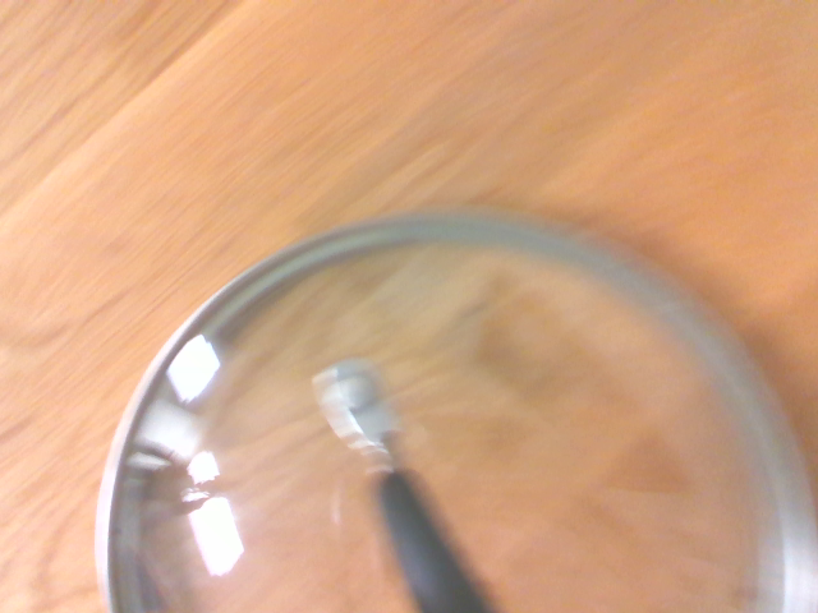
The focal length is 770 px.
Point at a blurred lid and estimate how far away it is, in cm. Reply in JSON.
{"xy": [536, 422], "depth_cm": 18.1}
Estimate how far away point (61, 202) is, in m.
0.182
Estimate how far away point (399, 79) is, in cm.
18.1
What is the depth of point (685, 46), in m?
0.181
